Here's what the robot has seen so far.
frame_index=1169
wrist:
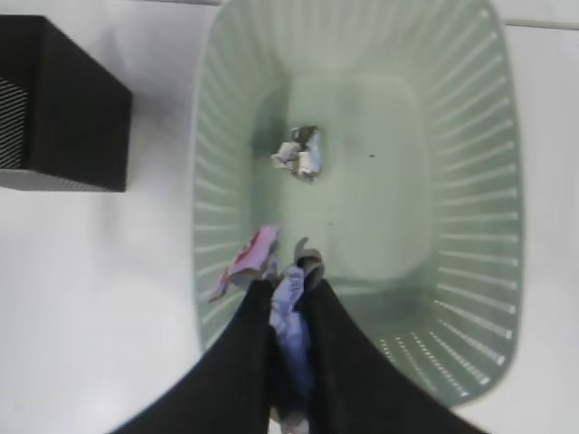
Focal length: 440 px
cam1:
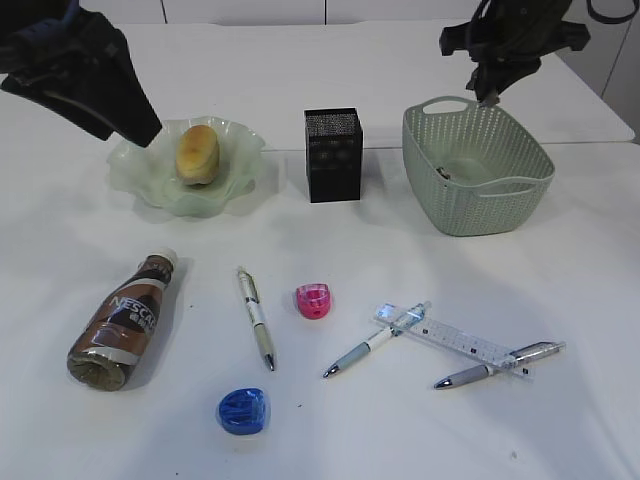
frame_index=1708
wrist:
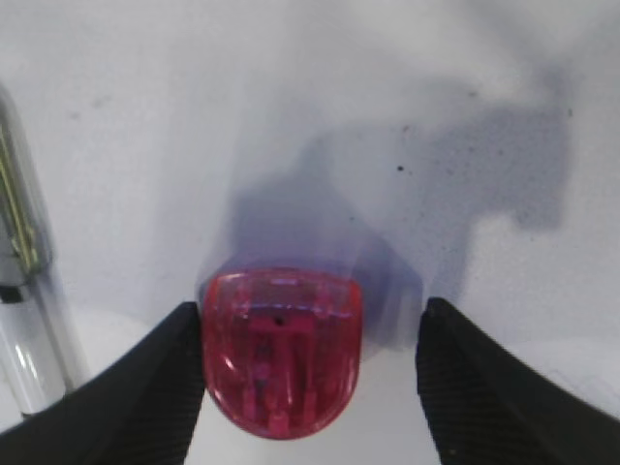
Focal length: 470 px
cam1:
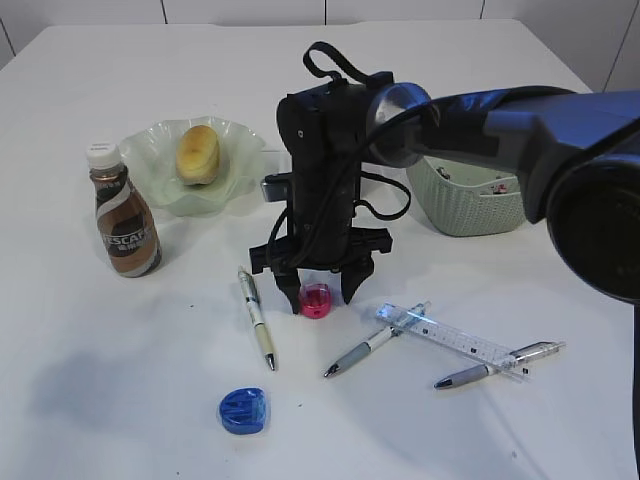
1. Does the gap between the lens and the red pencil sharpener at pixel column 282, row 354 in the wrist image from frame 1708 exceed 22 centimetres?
No.
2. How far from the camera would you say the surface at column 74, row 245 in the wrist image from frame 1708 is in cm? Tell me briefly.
11.8 centimetres or so.
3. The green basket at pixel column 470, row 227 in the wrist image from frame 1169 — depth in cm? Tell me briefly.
Roughly 25.7 centimetres from the viewpoint.
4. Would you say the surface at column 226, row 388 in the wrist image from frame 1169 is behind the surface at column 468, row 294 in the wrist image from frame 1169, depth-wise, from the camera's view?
No.
